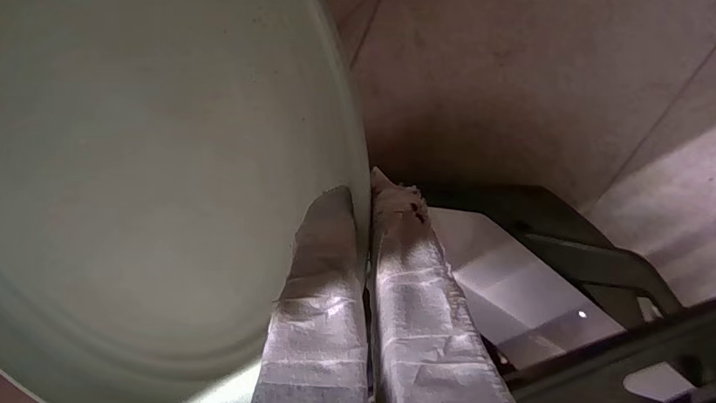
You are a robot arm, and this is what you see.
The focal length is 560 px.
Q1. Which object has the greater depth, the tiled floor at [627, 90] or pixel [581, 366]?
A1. Probably the tiled floor at [627, 90].

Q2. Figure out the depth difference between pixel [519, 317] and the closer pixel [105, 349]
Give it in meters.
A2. It's 0.314m farther away.

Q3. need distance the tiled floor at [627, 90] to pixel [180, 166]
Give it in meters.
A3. approx 0.604m

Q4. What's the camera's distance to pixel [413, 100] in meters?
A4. Somewhere near 0.723m.

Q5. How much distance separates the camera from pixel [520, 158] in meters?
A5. Maybe 0.710m.

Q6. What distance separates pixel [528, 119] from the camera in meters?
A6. Somewhere near 0.689m.

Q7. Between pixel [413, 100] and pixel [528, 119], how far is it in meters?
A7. Roughly 0.140m.

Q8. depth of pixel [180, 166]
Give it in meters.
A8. Pixel [180, 166] sits about 0.166m away.

